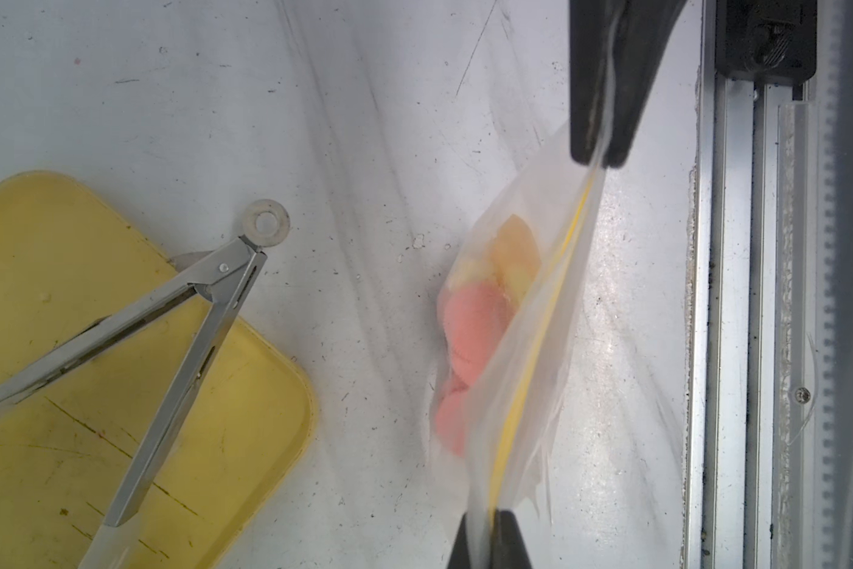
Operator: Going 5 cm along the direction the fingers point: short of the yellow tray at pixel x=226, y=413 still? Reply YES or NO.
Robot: YES.
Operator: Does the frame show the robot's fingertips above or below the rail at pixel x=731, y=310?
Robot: Below.
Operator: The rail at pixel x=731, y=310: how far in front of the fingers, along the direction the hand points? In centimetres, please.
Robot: 17.9
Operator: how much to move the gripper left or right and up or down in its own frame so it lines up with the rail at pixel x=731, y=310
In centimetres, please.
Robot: 16.8 right, then 4.3 down
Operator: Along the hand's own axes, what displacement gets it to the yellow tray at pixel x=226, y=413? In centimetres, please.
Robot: 14.7 left, then 7.6 down, then 12.1 forward
